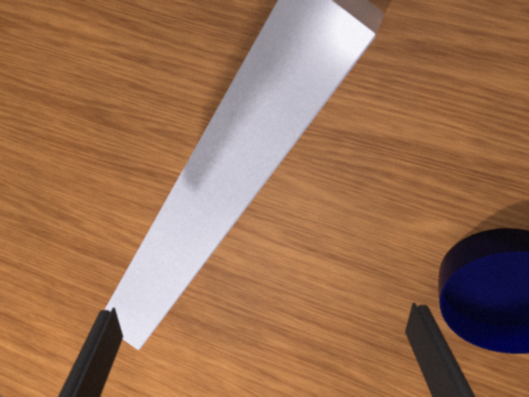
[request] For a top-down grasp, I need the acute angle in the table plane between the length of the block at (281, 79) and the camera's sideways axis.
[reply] 58°
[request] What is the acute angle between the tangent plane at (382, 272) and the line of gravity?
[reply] 90°
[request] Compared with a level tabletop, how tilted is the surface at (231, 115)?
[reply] 0°
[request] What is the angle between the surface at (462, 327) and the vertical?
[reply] 3°
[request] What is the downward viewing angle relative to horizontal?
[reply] 57°
